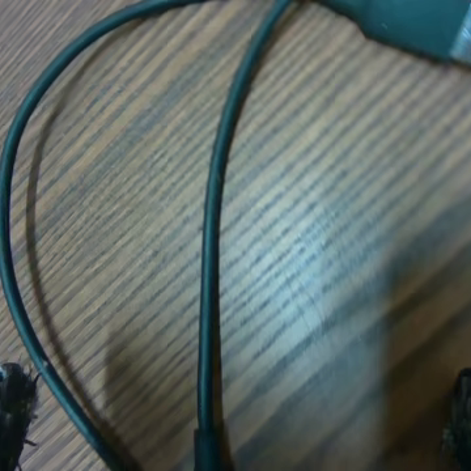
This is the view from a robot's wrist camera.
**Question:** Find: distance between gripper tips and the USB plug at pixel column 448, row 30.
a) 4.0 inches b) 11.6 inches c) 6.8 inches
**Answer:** a

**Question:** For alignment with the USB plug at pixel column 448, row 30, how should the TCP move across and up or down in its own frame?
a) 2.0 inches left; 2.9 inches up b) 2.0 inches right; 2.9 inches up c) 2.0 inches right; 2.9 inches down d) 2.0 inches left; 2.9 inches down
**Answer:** b

